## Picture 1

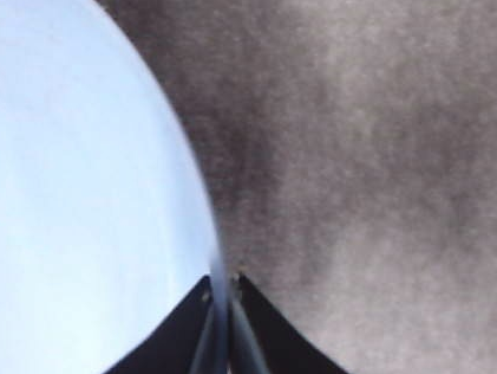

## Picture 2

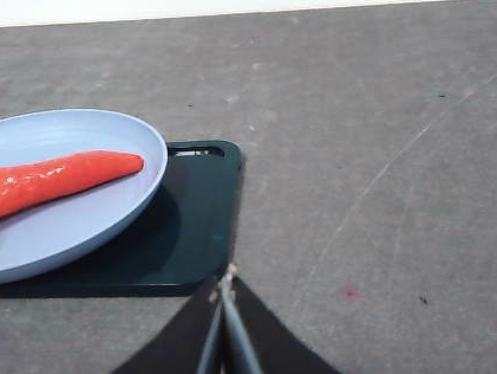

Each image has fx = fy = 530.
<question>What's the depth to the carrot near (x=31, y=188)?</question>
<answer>33.6 centimetres from the camera.</answer>
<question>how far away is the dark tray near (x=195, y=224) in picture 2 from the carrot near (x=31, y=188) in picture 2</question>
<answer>roughly 10.8 centimetres</answer>
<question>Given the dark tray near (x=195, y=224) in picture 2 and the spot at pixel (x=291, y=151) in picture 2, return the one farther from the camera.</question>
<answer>The spot at pixel (x=291, y=151) in picture 2 is the more distant one.</answer>
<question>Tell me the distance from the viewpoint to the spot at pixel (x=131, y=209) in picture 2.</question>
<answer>30.6 centimetres.</answer>
